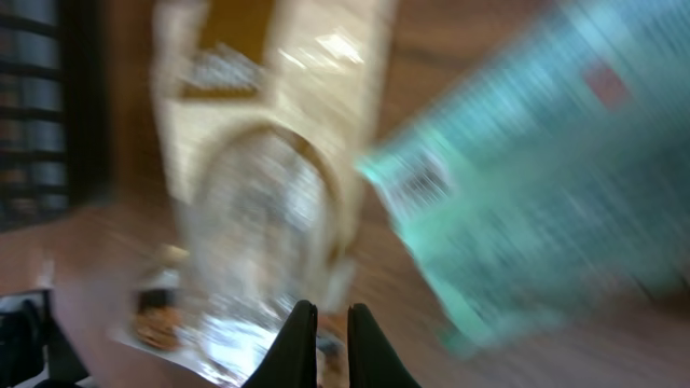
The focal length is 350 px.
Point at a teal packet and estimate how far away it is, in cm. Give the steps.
Pixel: (530, 179)
Endpoints: (512, 46), (593, 305)
Span in the image = sqrt((593 - 512)^2 + (305 - 46)^2) = 271 px
True span ≈ 8.3 cm
Depth = focal length * true span / span in the image = 350 * 8.3 / 271 = 10.7 cm
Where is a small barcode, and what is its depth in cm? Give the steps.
Pixel: (421, 189)
Endpoints: (405, 166), (426, 209)
Span in the image = sqrt((426 - 405)^2 + (209 - 166)^2) = 48 px
True span ≈ 1.9 cm
Depth = focal length * true span / span in the image = 350 * 1.9 / 48 = 13.9 cm
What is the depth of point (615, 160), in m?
0.097
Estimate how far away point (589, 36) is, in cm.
9.8
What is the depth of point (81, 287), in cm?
47.9
